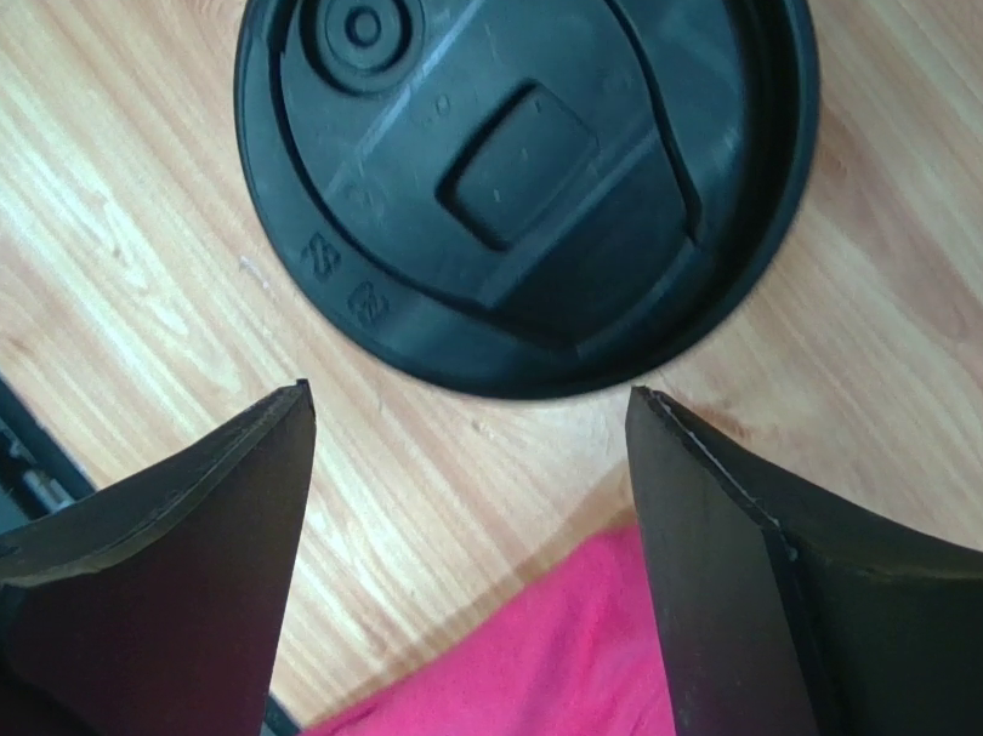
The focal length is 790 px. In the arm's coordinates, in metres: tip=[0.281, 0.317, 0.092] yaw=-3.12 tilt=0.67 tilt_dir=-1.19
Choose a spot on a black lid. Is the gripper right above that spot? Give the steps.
Black lid: pixel (530, 62)
Spot straight below the gripper: (543, 311)
Gap right in the image ≈ 0.018 m
Gap up in the image ≈ 0.061 m
Image right, in the arm's axes = (cos(yaw), sin(yaw)) = (cos(-3.12), sin(-3.12)) = (-1.000, -0.022)
Image up, in the arm's axes = (-sin(yaw), cos(yaw)) = (0.022, -1.000)
Move = gap right · image right + gap up · image up = 0.018 · (-1.000, -0.022) + 0.061 · (0.022, -1.000) = (-0.017, -0.061) m
Goal = tip + move = (0.281, 0.317) + (-0.017, -0.061) = (0.264, 0.256) m
Length of the move = √((-0.017)² + (-0.061)²) = 0.063 m
Lined up (within 0.02 m)? 0.063 ≥ 0.02, so no
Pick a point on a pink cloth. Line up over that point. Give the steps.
Pink cloth: pixel (546, 689)
Spot straight below the gripper: (543, 311)
Gap right in the image ≈ 0.007 m
Gap up in the image ≈ -0.111 m
Image right, in the arm's axes = (cos(yaw), sin(yaw)) = (cos(-3.12), sin(-3.12)) = (-1.000, -0.022)
Image up, in the arm's axes = (-sin(yaw), cos(yaw)) = (0.022, -1.000)
Move = gap right · image right + gap up · image up = 0.007 · (-1.000, -0.022) + (-0.111) · (0.022, -1.000) = (-0.009, 0.111) m
Goal = tip + move = (0.281, 0.317) + (-0.009, 0.111) = (0.272, 0.428) m
Length of the move = √((-0.009)² + 0.111²) = 0.111 m
Lined up before the move (within 0.02 m)? 0.111 ≥ 0.02, so no
